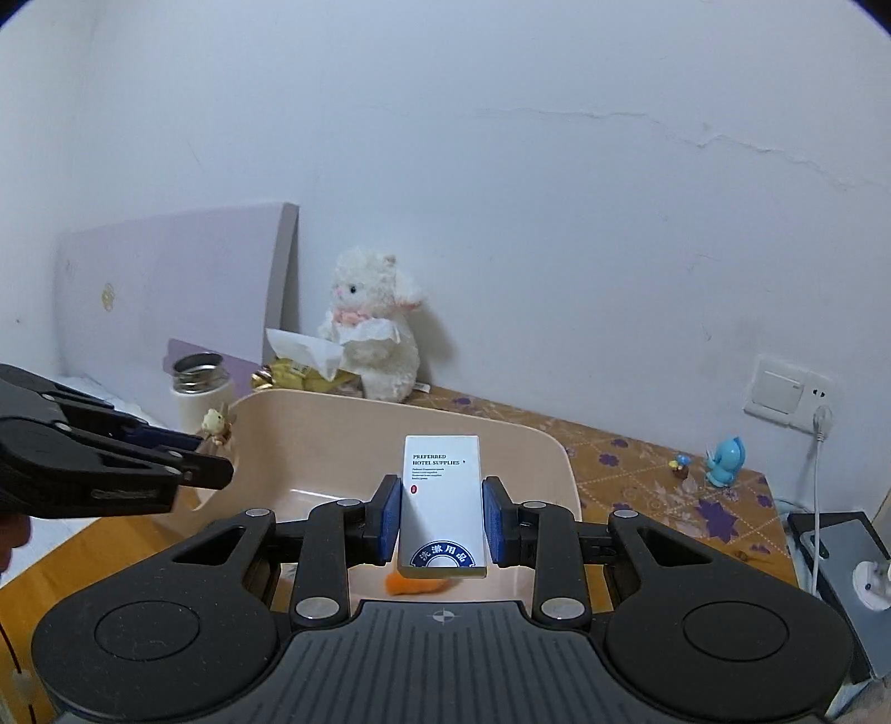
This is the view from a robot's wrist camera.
In photo terms, if a rope tied to the blue figurine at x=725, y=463 is pulled rightwards, does the blue figurine move toward the centre or away from the centre? Away from the centre.
Would a computed width ratio of the blue figurine over the plush lamb above one be a mistake? Yes.
Suppose the length of the blue figurine minus the length of the plush lamb came out above zero. Must something have gone wrong? Yes.
Seen from the camera, which direction should I sweep my arm to get from the plush lamb over to the blue figurine: left or right? Right.
To centre the cream plastic bin at x=301, y=451 in the next shot, should the wrist yaw left or right? Left.
